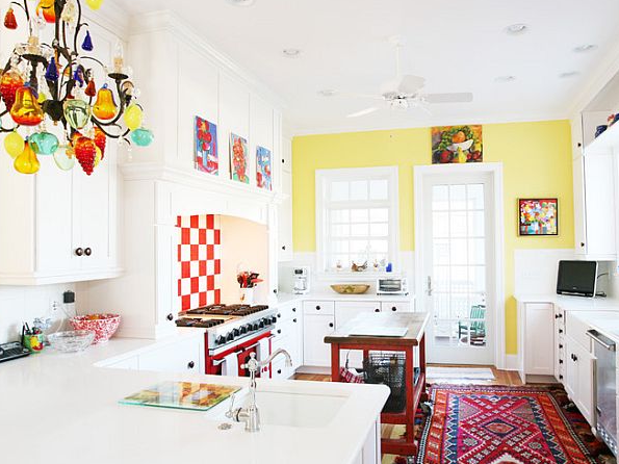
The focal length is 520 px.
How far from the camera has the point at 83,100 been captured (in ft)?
5.55

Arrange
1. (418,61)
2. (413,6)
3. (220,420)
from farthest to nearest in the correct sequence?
(418,61) → (413,6) → (220,420)

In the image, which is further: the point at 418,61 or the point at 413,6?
the point at 418,61

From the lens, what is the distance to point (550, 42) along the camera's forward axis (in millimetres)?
3716

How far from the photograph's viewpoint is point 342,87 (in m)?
4.85

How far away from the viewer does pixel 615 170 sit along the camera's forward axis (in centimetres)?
489

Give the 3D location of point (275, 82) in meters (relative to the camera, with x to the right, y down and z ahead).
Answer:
(-0.31, -1.36, 4.73)

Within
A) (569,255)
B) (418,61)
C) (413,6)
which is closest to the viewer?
(413,6)

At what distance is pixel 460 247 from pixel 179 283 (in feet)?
11.0

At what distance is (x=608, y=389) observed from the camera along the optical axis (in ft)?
11.0

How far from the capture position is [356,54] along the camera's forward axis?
3.98 metres

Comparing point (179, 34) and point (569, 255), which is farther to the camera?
point (569, 255)

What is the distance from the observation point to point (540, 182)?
18.9ft

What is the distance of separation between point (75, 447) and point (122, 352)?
1449 millimetres

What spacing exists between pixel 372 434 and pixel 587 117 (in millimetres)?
4410

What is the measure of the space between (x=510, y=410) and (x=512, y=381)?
1.05m

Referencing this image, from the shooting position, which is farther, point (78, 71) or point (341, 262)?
point (341, 262)

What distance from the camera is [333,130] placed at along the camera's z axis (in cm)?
639

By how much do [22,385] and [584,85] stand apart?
4.91 metres

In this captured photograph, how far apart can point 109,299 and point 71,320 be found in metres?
0.30

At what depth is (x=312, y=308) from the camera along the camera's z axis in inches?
228

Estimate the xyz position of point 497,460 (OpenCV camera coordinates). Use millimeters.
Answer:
(1228, 1485, 3410)

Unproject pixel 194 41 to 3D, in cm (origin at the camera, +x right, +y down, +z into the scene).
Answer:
(-79, -132, 361)
